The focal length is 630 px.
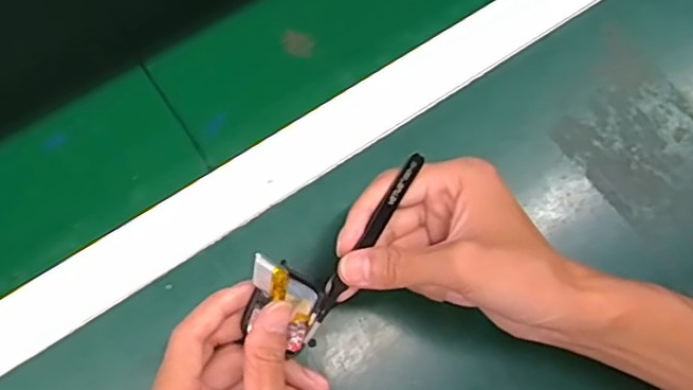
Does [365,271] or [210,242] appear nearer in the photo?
[365,271]

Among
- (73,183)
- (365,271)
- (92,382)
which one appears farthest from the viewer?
(73,183)

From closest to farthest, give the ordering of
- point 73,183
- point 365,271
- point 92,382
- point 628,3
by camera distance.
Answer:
point 365,271 < point 92,382 < point 73,183 < point 628,3

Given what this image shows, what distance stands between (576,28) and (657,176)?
0.118 metres

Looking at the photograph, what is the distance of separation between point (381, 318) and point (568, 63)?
0.741ft

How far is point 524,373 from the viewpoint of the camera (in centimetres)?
39.8

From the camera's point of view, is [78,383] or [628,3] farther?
[628,3]

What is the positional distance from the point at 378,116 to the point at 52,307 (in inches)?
9.72

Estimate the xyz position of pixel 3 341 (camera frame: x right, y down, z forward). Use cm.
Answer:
(-20.9, 8.9, 36.2)

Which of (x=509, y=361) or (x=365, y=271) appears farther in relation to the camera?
(x=509, y=361)

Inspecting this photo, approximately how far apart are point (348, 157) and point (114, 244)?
0.535ft

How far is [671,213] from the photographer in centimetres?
44.2

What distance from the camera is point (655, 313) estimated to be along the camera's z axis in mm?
342

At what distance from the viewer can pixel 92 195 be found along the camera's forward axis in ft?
1.337

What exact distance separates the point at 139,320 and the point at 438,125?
0.235m

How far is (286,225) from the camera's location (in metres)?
0.408

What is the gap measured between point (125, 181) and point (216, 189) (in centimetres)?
6.2

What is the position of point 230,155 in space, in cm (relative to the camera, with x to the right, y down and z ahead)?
(-8.0, -2.7, 42.2)

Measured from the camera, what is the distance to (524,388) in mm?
395

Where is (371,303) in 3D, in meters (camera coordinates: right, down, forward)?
(0.015, 0.068, 0.397)

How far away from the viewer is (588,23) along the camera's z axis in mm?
476

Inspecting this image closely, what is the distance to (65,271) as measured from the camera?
0.383m

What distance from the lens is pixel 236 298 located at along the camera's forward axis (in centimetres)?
32.4
